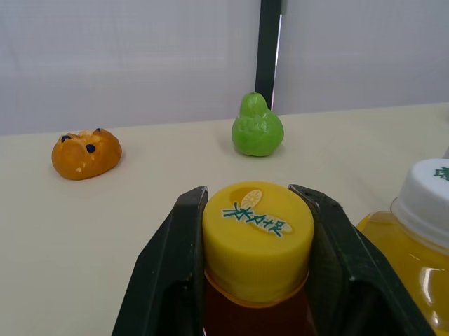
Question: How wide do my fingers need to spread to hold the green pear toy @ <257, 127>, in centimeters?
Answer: 7.1 cm, roughly.

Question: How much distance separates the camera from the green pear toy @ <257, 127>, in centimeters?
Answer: The depth is 37.2 cm.

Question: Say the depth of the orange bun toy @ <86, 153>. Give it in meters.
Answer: Estimated at 0.340 m.

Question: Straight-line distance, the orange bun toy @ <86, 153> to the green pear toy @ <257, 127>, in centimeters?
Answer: Around 22.0 cm.

